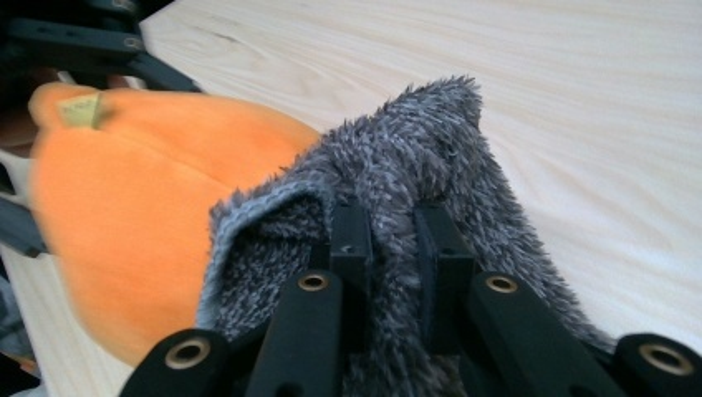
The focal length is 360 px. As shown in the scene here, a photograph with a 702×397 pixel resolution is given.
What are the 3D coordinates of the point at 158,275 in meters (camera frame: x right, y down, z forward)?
(-0.064, 0.025, 0.119)

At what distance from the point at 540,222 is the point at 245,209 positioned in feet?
0.472

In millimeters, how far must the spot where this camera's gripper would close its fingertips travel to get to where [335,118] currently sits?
162

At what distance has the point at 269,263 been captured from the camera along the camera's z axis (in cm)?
9.7

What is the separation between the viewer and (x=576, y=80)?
22.4cm

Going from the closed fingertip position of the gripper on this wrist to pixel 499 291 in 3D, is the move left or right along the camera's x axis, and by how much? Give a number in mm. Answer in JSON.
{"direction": "right", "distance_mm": 19}

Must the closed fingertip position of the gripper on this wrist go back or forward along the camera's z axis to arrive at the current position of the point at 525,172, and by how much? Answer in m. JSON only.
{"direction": "forward", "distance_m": 0.080}

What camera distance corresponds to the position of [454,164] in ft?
0.351

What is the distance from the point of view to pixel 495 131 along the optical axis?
0.215 meters

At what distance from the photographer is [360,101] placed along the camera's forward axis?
26.2cm

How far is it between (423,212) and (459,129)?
1.23 inches

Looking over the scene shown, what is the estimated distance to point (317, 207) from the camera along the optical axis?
0.323ft

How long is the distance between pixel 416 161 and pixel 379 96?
0.573 ft

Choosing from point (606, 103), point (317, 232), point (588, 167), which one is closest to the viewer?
point (317, 232)

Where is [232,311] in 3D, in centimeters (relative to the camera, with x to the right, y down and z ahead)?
(-3.0, 2.9, 9.3)

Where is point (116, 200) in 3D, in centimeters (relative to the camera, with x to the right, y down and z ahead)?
(-8.1, 0.0, 12.5)

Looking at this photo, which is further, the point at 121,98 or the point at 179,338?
the point at 121,98

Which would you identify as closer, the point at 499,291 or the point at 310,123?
the point at 499,291

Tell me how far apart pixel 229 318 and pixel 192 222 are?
3.6 cm

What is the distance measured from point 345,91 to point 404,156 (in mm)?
191

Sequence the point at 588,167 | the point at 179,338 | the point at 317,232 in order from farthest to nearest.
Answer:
the point at 588,167
the point at 317,232
the point at 179,338

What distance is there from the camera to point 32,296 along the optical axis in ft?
0.739

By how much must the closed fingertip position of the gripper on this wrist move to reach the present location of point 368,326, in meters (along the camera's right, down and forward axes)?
(-0.005, 0.020, -0.033)

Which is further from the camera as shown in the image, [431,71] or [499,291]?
[431,71]

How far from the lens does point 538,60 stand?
244mm

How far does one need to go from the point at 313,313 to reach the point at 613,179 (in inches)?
7.20

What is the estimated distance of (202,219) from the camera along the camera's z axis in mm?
108
